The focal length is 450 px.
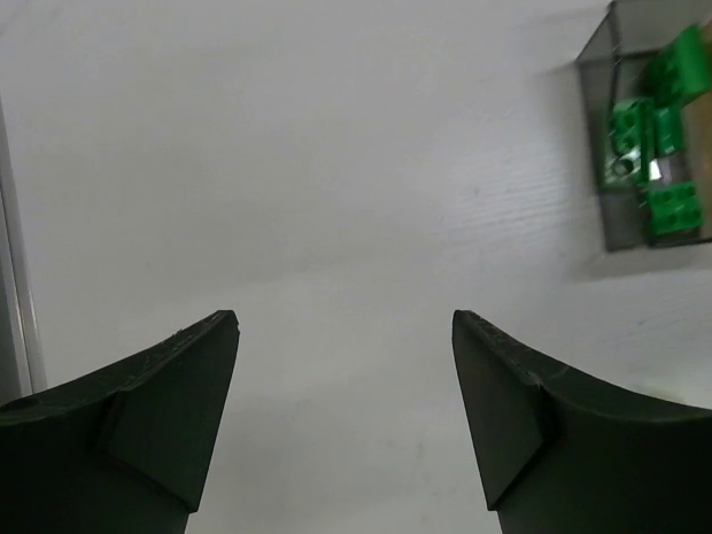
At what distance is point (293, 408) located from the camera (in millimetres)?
341

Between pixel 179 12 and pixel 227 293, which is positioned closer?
pixel 227 293

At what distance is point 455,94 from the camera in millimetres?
350

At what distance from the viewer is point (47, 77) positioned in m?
0.384

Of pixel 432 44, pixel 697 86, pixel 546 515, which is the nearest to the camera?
pixel 546 515

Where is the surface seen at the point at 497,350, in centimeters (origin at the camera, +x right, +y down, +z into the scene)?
(3.2, 1.9, 10.2)

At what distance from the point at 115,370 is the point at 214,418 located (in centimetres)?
4.2

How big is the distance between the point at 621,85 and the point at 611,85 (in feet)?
0.146

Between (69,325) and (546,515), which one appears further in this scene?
(69,325)

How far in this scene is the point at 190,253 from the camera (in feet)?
1.178

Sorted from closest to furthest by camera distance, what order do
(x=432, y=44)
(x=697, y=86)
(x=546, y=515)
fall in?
(x=546, y=515)
(x=697, y=86)
(x=432, y=44)

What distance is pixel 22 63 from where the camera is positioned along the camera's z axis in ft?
1.271

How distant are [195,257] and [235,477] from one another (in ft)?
0.566

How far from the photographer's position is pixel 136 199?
0.367m

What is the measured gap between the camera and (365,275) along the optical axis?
345mm

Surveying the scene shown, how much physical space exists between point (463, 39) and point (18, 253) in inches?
15.91

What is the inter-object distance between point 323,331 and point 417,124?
17.6 centimetres

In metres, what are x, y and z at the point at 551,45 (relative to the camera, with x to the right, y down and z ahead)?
(0.152, -0.172, 0.346)

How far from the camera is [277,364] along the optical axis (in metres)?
0.345

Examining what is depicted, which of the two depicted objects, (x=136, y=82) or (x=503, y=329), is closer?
(x=503, y=329)

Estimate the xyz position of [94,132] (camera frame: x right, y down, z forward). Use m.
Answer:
(-0.219, -0.113, 0.376)

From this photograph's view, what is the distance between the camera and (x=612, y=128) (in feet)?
1.084

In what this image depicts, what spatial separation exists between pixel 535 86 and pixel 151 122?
31.0cm
